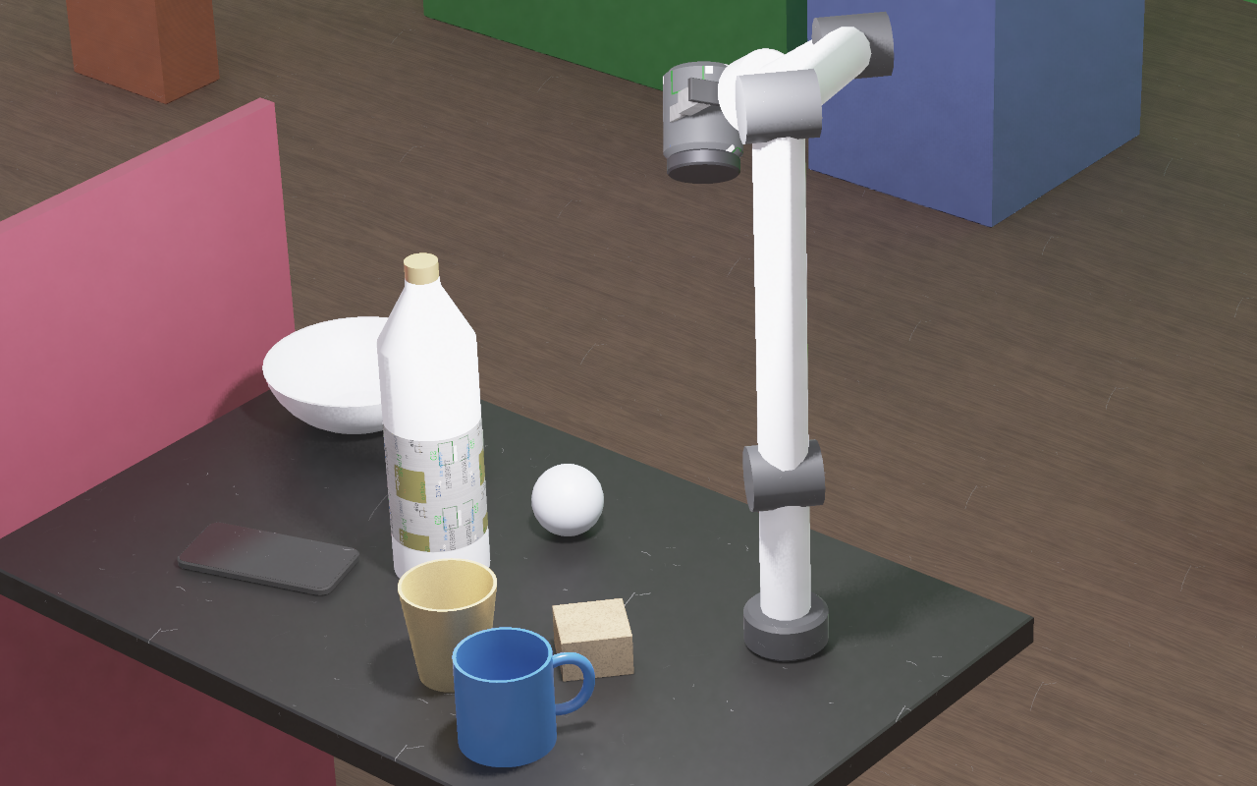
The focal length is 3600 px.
Looking through the camera, the bowl at (330, 374) is about 3.58m away.
Looking through the camera, the spot at (318, 551) is about 3.30m away.
Looking through the camera, the mug at (511, 696) is about 2.97m away.
Looking through the camera, the ball at (568, 500) is about 3.28m away.
Looking through the camera, the cup at (445, 613) is about 3.05m away.
Looking through the camera, the spot at (64, 345) is about 3.47m away.
